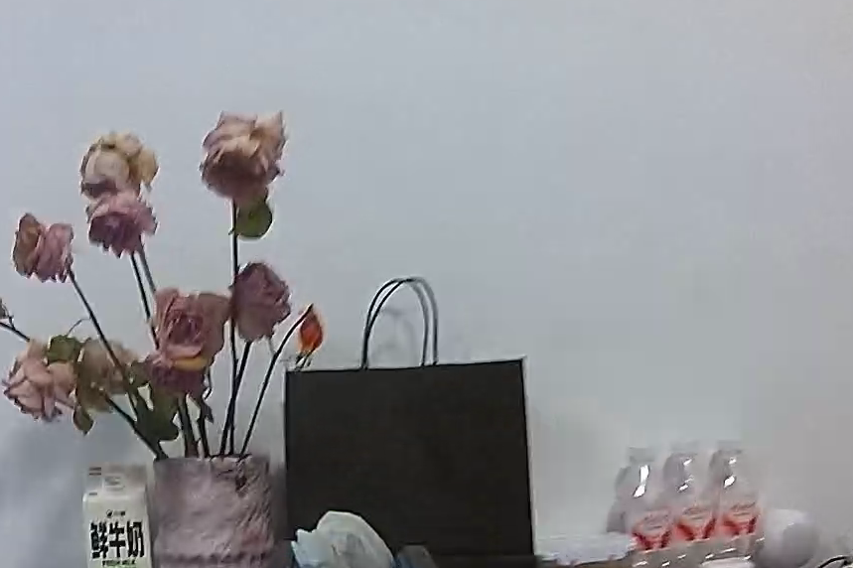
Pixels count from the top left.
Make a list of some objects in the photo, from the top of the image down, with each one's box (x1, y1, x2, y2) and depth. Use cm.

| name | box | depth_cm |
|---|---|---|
| pink flower | [201, 112, 286, 208] | 58.6 |
| pink flower | [80, 133, 158, 201] | 66.5 |
| pink flower | [87, 191, 157, 256] | 62.2 |
| pink flower | [13, 213, 73, 281] | 68.1 |
| pink flower | [231, 262, 291, 342] | 69.8 |
| pink flower | [152, 288, 230, 371] | 66.7 |
| pink flower | [3, 341, 76, 422] | 64.5 |
| pink flower | [143, 353, 208, 398] | 67.1 |
| plastic water bottle | [710, 441, 761, 552] | 80.6 |
| plastic water bottle | [663, 443, 715, 545] | 82.7 |
| plastic water bottle | [608, 447, 672, 551] | 82.1 |

